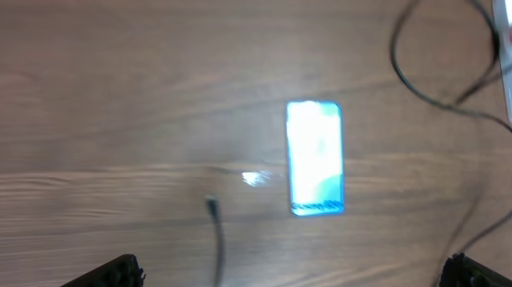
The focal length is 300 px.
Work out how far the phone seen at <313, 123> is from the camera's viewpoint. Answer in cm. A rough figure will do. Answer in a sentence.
The z-distance from the camera to the phone seen at <313, 123> is 42 centimetres.
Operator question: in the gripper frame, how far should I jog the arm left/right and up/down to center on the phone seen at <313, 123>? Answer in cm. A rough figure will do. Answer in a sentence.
Aligning the claw with the phone seen at <313, 123> in the tool frame takes 4 centimetres right and 6 centimetres down.
